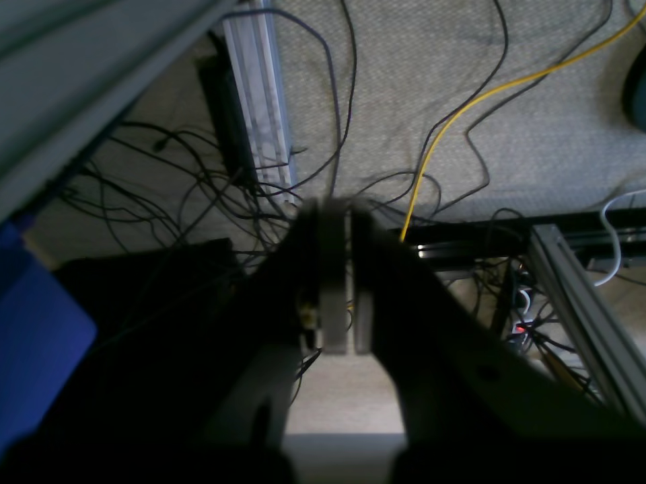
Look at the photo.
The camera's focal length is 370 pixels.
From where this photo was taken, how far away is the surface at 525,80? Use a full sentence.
The surface at 525,80 lies at roughly 56.6 cm from the camera.

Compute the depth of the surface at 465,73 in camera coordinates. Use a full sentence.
The depth of the surface at 465,73 is 56.4 cm.

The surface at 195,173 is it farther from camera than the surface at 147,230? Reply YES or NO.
NO

